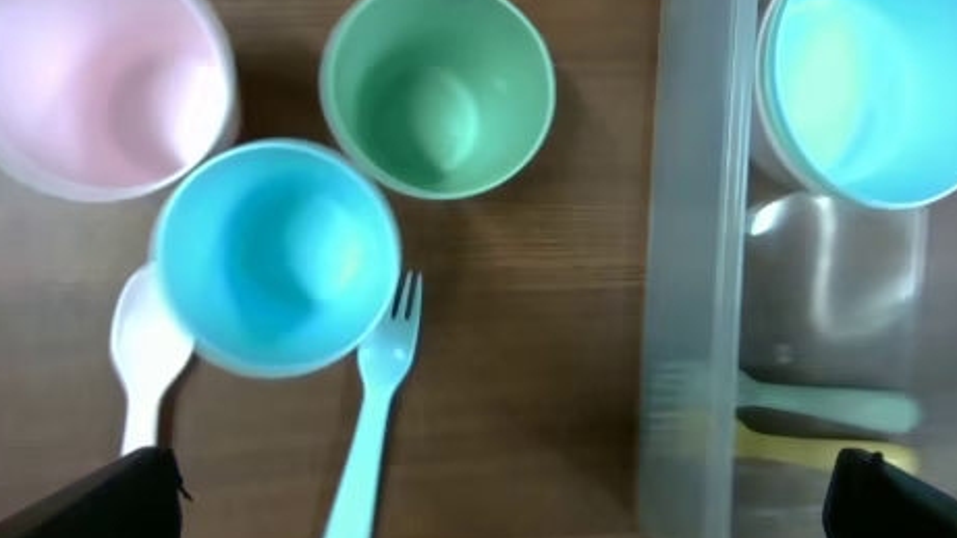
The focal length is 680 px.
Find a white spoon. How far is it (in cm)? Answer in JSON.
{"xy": [148, 337], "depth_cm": 28.3}
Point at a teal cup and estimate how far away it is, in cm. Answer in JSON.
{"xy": [279, 239], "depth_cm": 29.8}
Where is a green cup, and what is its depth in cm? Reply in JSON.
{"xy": [439, 88], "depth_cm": 31.1}
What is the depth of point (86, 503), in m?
0.07
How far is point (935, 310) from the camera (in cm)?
37.0
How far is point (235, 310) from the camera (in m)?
0.25
